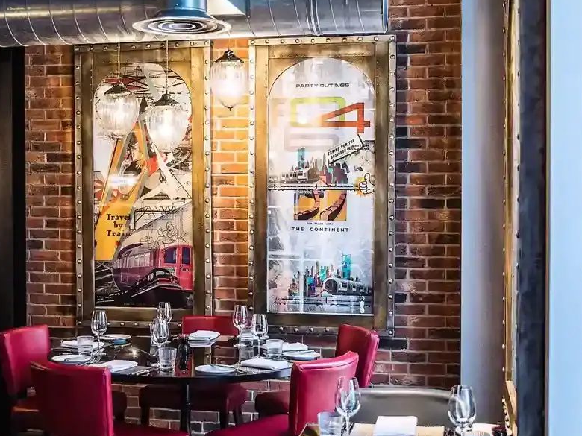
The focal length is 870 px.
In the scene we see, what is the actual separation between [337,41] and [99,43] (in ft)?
5.08

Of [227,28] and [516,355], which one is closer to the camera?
[516,355]

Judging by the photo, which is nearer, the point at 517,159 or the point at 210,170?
the point at 517,159

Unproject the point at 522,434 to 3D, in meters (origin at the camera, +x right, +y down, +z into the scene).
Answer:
(0.53, 0.50, 2.04)

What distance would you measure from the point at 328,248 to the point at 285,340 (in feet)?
2.22

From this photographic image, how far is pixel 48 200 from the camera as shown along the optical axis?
6086 millimetres

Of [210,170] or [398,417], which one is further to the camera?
[210,170]

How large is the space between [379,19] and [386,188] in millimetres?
1295

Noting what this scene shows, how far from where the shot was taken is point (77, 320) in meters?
6.03

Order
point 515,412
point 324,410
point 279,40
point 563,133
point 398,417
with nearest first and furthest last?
point 563,133, point 515,412, point 398,417, point 324,410, point 279,40

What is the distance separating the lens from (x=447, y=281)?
557 cm

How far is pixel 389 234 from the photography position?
5576 millimetres

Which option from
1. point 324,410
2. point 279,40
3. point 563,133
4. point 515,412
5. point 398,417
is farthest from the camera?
point 279,40

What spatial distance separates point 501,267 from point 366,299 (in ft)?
3.91

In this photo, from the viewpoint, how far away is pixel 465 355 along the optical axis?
4.82 metres

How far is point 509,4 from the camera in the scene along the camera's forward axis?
324cm

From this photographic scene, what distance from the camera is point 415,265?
5.59 m

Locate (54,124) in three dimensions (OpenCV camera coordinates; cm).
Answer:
(-165, -65, 605)

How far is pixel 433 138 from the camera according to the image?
555cm

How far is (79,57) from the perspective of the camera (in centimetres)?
595

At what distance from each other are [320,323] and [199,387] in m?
0.91

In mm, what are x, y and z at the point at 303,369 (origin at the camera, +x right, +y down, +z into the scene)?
(54, 674, 3894)

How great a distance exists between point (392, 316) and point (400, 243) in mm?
468
